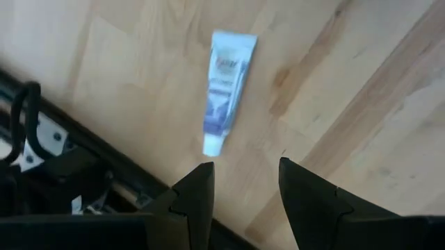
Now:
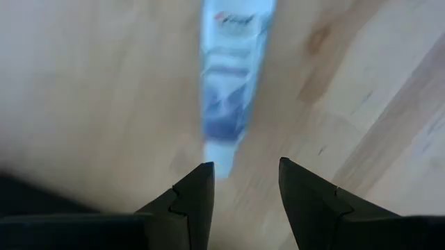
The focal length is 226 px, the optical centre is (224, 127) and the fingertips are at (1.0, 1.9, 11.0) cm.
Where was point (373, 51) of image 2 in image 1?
[320, 88]
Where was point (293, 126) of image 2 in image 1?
[265, 132]
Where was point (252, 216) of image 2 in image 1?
[236, 192]
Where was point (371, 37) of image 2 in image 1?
[318, 78]
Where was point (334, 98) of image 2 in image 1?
[293, 116]
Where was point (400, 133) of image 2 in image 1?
[341, 147]
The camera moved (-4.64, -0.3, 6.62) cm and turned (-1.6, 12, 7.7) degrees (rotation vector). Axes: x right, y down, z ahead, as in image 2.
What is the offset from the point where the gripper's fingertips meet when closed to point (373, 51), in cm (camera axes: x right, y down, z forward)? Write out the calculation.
Match in image 1: (320, 88)
Lens distortion: small
Without the rotation = (320, 88) rotated by (1.6, -12, -7.7) degrees = (262, 75)
Disparity in x = 262 - 373 = -111 px
Pixels from centre = 262 - 224 = 38 px
Depth = (focal length · move right - pixels from centre · move ahead) / disparity = (226 · (-4.64) - 38 · 6.62) / (-111) = (-1048.64 - 251.56) / (-111) = -1300.2 / (-111) = 11.7 cm
Right of the camera = (x - centre x) · depth / focal length = (373 - 224) · 11.7 / 226 = 7.7 cm
Down from the camera = (y - centre y) · depth / focal length = (51 - 127) · 11.7 / 226 = -3.9 cm
From the fingertips = (right, down, depth) - fingertips = (7.7, -3.9, 11.7) - (1.0, 1.9, 11.0) = (6.7, -5.8, 0.7) cm
Between the fingers? no
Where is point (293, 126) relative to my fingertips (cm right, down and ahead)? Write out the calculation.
Match in image 1: (265, 132)
Lens distortion: small
Without the rotation = (265, 132) rotated by (1.6, -12, -7.7) degrees = (217, 123)
Disparity in x = 217 - 293 = -76 px
Pixels from centre = 217 - 224 = -7 px
Depth = (focal length · move right - pixels from centre · move ahead) / disparity = (226 · (-4.64) - (-7) · 6.62) / (-76) = (-1048.64 - (-46.34)) / (-76) = -1002.3 / (-76) = 13.2 cm
Right of the camera = (x - centre x) · depth / focal length = (293 - 224) · 13.2 / 226 = 4.0 cm
Down from the camera = (y - centre y) · depth / focal length = (126 - 127) · 13.2 / 226 = -0.1 cm
From the fingertips = (right, down, depth) - fingertips = (4.0, -0.1, 13.2) - (1.0, 1.9, 11.0) = (3.0, -2.0, 2.2) cm
Between the fingers? no
